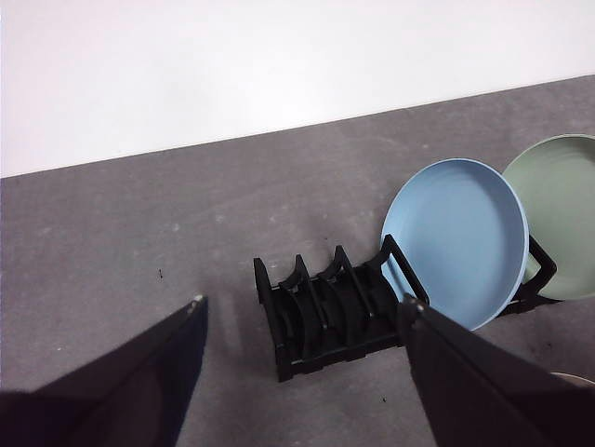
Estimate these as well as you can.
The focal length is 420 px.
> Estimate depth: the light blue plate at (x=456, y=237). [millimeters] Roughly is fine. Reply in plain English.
Its depth is about 493mm.
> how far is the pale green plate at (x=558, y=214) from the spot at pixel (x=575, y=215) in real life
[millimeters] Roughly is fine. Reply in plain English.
Roughly 19mm.
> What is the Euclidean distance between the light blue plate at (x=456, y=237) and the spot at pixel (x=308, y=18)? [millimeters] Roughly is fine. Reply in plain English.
It's about 437mm.
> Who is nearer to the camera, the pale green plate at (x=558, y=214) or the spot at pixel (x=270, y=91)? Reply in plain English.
Closer: the pale green plate at (x=558, y=214)
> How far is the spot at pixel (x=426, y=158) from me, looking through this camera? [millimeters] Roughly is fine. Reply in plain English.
Roughly 762mm from the viewpoint.
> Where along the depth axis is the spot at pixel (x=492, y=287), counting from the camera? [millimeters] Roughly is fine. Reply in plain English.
Somewhere near 439mm.
